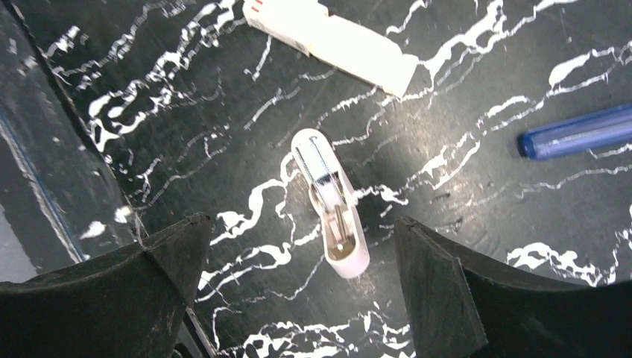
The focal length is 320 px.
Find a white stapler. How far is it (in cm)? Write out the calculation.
Position in the image: (331, 201)
Opposite edges: (314, 208), (353, 195)
Size in pixels = √((353 - 314)² + (208 - 195)²) = 41 px
Real size ≈ 2.9 cm
Depth = focal length · real size / size in pixels = 320 · 2.9 / 41 = 22.6 cm
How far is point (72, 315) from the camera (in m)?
0.065
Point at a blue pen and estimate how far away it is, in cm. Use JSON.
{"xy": [577, 133], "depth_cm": 19.6}
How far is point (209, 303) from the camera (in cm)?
28.0
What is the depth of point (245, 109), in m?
0.256
